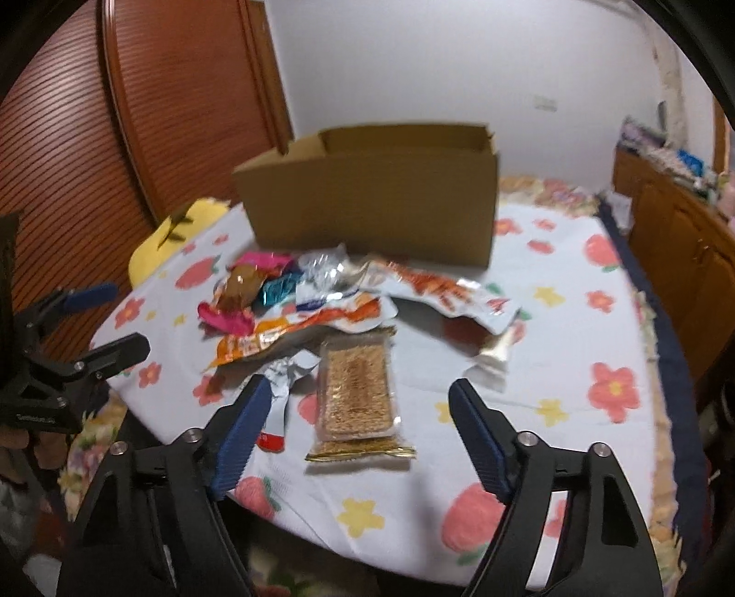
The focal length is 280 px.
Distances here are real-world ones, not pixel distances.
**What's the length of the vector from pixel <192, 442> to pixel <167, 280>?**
40.7 cm

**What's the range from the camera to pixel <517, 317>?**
22.0 cm

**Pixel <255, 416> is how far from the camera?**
9.1 cm

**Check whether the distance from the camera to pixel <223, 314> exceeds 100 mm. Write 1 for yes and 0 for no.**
1

